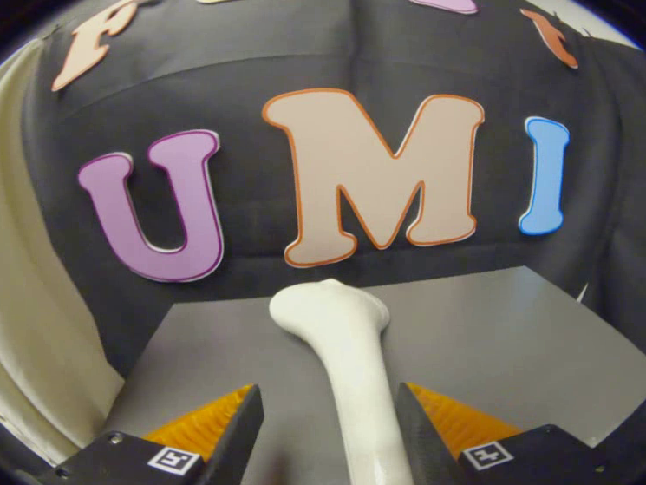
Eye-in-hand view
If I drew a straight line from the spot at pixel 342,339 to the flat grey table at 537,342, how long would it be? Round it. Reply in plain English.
The flat grey table at 537,342 lies at a distance from the spot at pixel 342,339 of about 20 cm.
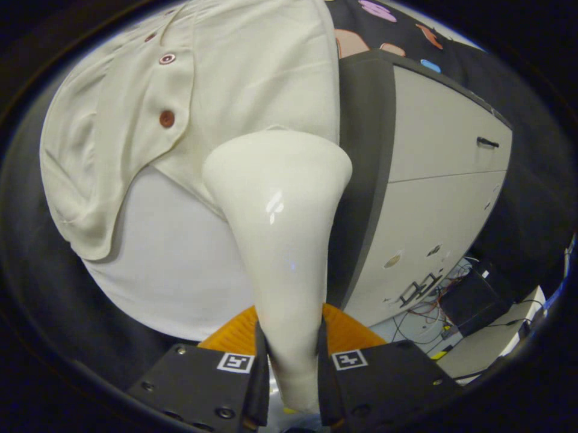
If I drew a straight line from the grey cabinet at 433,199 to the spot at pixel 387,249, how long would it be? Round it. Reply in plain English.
The spot at pixel 387,249 lies at a distance from the grey cabinet at 433,199 of about 11 cm.
